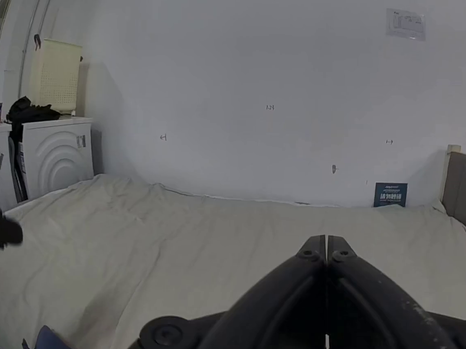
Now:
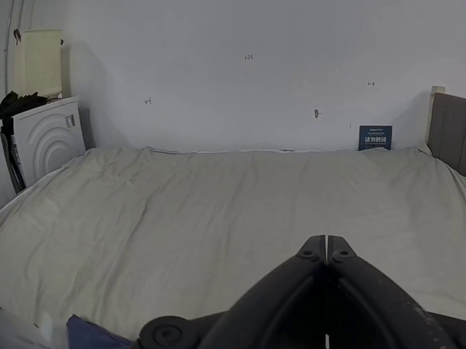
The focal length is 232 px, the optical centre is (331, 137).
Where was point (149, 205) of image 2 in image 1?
[162, 251]
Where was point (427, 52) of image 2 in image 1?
[444, 111]
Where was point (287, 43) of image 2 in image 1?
[310, 97]
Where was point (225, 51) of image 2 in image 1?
[247, 99]
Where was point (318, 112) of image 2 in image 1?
[336, 167]
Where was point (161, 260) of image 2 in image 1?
[178, 313]
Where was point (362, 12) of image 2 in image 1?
[384, 70]
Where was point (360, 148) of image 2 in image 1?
[376, 205]
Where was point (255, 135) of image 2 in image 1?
[270, 186]
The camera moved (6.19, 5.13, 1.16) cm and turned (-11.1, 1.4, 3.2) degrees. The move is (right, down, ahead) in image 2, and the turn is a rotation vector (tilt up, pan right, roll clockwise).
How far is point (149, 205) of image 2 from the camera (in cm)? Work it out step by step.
In image 1: (162, 251)
Lens distortion: too large to triangulate
Estimated depth ≈ 55.2 cm
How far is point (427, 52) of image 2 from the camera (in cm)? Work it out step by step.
In image 1: (444, 111)
Lens distortion: too large to triangulate
Estimated depth ≈ 112.0 cm
